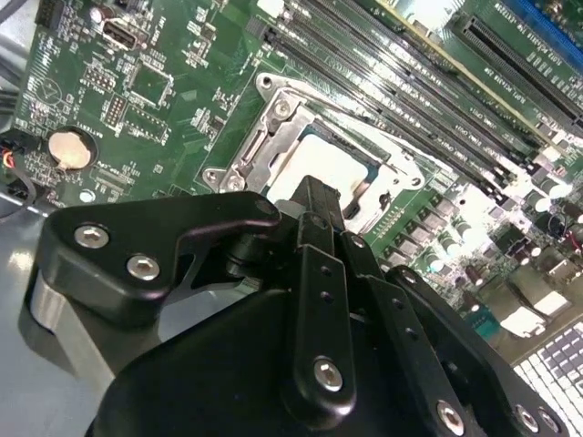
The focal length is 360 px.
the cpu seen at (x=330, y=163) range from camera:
0.182 meters
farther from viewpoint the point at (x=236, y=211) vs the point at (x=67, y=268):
the point at (x=236, y=211)
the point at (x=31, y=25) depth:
0.169 meters
